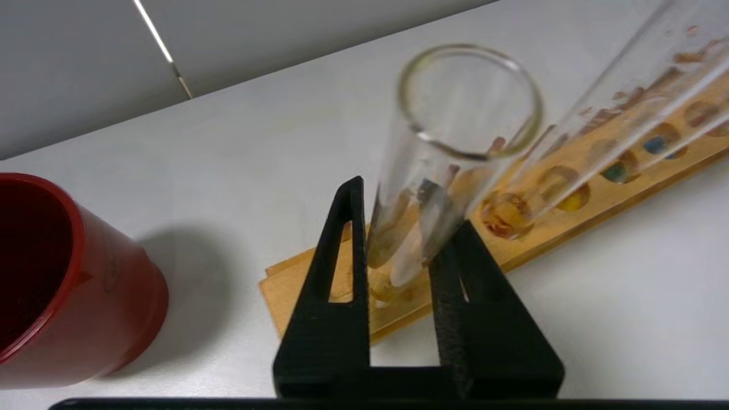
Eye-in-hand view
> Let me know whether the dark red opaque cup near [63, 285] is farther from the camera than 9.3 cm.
Yes.
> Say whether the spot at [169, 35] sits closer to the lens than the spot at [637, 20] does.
Yes.
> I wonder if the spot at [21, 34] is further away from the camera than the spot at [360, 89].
No.
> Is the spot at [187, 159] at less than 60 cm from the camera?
Yes.
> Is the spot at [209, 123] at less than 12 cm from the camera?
No.
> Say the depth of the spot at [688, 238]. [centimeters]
24.5 cm.
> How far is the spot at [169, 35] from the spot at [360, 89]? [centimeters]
13.8 cm.
